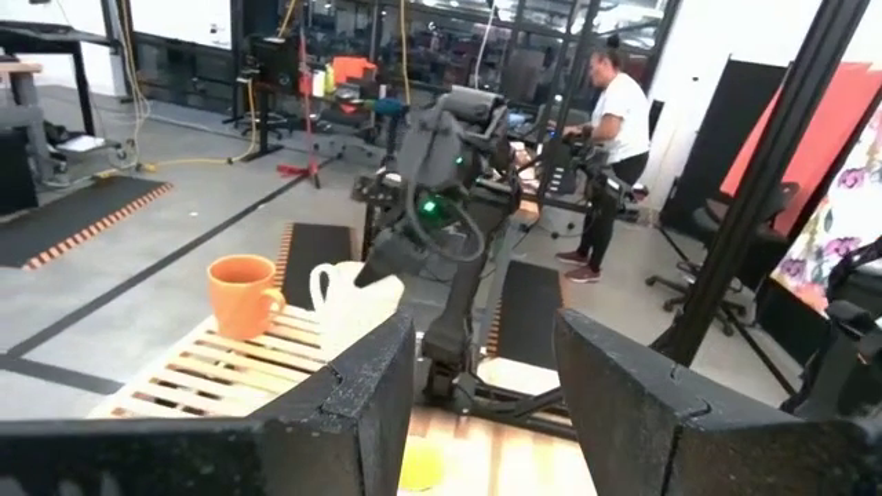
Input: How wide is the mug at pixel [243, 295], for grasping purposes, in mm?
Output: The mug at pixel [243, 295] is roughly 92 millimeters across.
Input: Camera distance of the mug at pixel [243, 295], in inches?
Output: The camera is separated from the mug at pixel [243, 295] by 24.0 inches.
